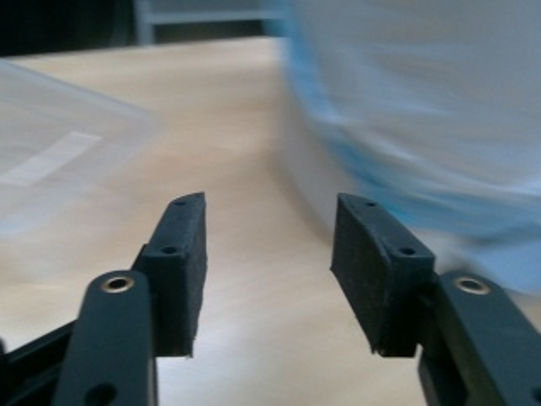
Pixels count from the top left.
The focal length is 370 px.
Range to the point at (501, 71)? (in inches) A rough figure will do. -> 5 in
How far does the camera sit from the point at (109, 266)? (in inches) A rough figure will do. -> 8 in
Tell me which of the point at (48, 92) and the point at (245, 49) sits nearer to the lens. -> the point at (48, 92)
